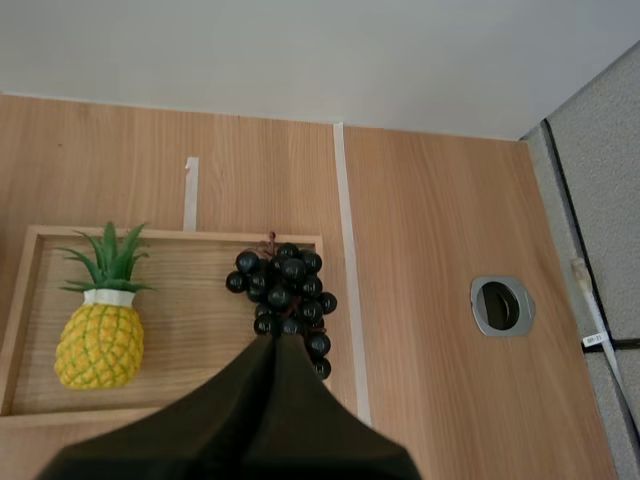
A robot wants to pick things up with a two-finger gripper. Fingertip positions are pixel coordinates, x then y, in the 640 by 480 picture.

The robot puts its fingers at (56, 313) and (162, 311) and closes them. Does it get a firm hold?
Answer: Yes

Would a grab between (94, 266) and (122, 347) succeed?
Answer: No

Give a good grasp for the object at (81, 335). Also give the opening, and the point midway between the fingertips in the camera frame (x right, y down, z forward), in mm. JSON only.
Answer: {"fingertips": [[57, 306], [155, 305]], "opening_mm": 73, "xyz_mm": [-176, 51, 316]}

